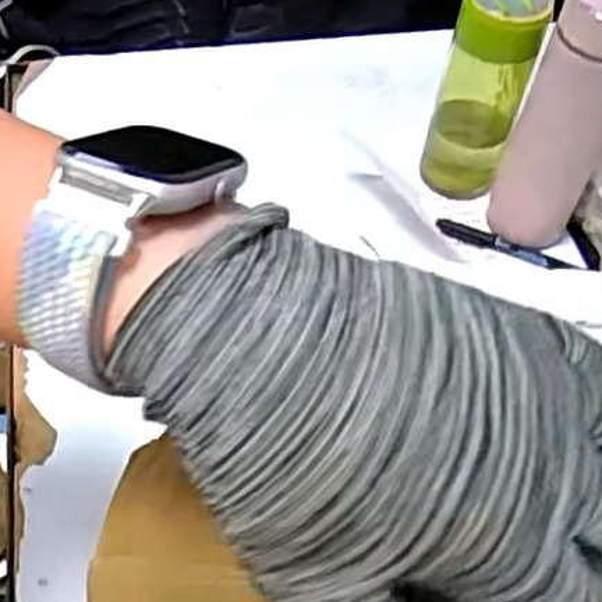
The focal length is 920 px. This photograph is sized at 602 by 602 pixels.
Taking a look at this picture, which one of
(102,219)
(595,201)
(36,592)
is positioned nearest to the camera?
(102,219)

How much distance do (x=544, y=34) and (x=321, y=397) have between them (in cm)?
51.1

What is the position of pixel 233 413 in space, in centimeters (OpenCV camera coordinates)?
(-1.5, 2.5, 21.0)

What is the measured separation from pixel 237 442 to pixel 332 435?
2.2 cm

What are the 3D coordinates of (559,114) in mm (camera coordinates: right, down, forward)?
(191, -138, 684)

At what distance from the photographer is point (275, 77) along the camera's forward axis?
2.945 ft

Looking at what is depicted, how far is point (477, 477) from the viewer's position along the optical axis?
0.704 feet

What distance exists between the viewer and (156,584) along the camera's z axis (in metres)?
0.324

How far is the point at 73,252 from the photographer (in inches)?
8.09

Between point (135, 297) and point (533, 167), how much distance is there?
585 mm

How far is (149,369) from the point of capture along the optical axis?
21.2 cm

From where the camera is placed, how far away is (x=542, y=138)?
71.3 cm

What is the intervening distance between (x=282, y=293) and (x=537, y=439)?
0.070 m

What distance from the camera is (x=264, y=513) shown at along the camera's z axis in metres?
0.214

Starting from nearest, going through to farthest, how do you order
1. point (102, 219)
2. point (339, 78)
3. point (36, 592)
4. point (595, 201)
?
1. point (102, 219)
2. point (36, 592)
3. point (595, 201)
4. point (339, 78)

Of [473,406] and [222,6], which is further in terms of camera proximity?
[222,6]

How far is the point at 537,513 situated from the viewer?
219 mm

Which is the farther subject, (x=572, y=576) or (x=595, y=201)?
(x=595, y=201)

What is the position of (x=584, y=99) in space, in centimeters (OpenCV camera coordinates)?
(20.2, -14.4, 66.0)

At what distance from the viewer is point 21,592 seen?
57.0 centimetres

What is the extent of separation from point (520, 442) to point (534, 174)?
1.839 feet

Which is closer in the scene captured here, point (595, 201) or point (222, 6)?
point (595, 201)

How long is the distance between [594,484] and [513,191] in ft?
1.856
